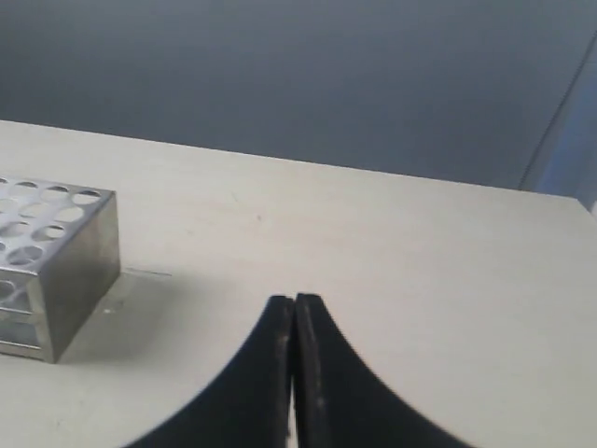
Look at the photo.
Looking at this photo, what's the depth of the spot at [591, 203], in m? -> I'd estimate 0.734 meters.
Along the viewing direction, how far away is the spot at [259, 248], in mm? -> Its depth is about 482 millimeters.
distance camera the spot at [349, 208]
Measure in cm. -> That's 57.8 centimeters.
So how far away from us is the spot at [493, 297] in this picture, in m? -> It's roughly 0.456 meters from the lens.
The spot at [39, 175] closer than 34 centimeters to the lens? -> Nope.
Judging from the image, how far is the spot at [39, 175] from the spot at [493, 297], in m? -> 0.534 meters
